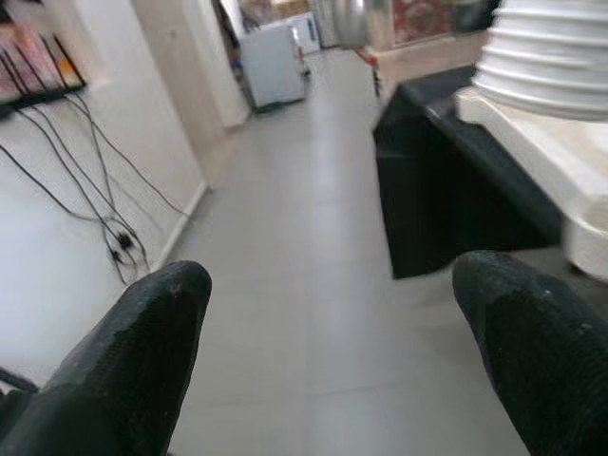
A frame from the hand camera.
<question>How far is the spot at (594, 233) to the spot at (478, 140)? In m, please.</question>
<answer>approximately 0.238 meters</answer>
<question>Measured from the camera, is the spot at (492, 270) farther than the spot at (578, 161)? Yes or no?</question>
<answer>no</answer>
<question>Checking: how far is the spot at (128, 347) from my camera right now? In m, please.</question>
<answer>approximately 0.066 meters</answer>
